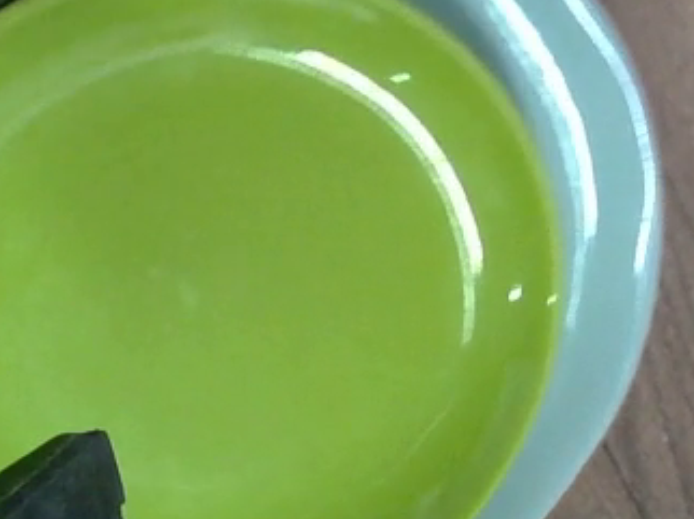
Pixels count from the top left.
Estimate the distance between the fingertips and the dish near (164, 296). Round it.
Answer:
4 inches in a straight line.
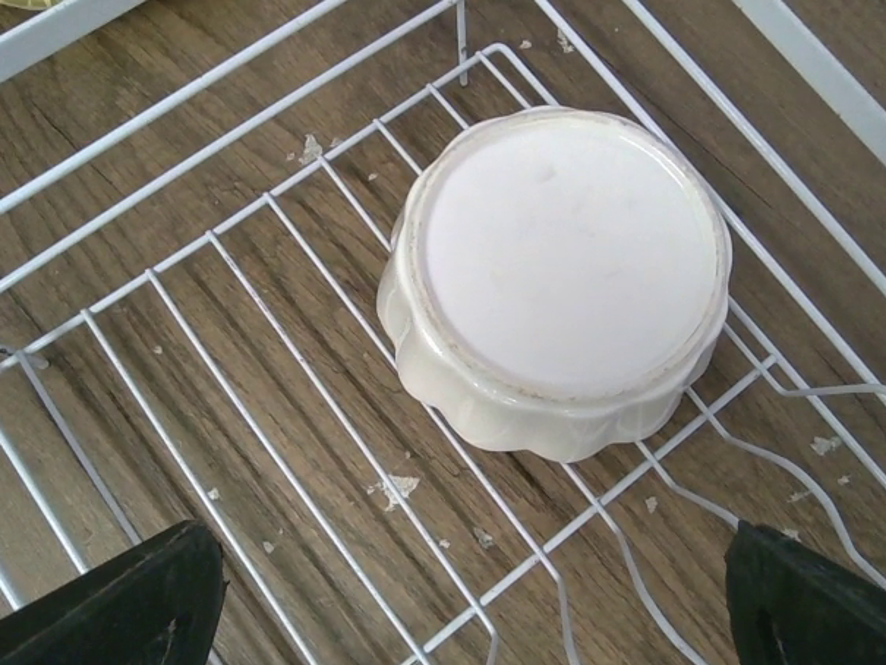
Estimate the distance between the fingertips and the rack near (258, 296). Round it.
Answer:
7 inches in a straight line.
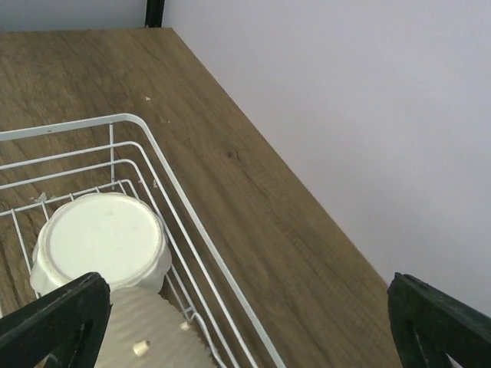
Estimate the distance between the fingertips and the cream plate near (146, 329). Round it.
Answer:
7 inches in a straight line.
